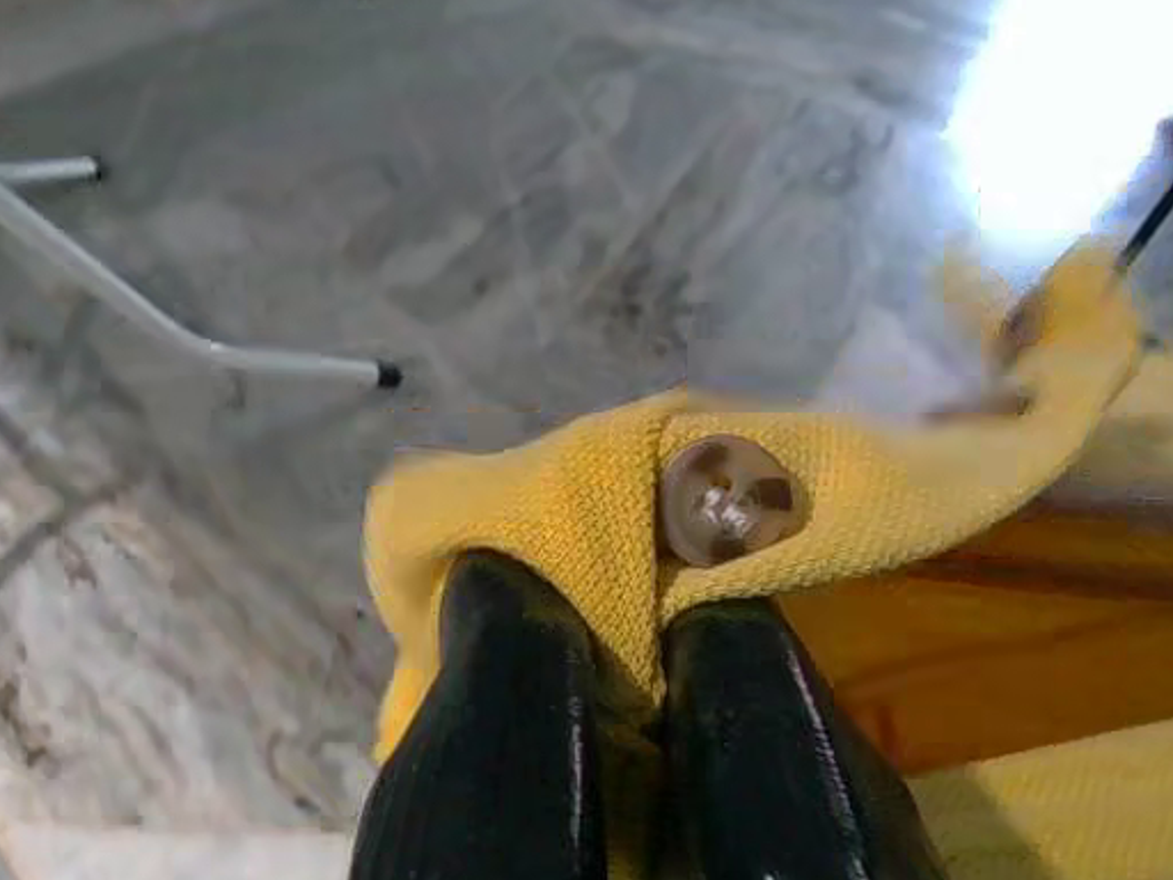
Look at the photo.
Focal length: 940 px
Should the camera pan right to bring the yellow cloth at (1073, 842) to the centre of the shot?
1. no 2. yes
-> 2
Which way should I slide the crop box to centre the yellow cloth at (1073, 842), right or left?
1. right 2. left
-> 1
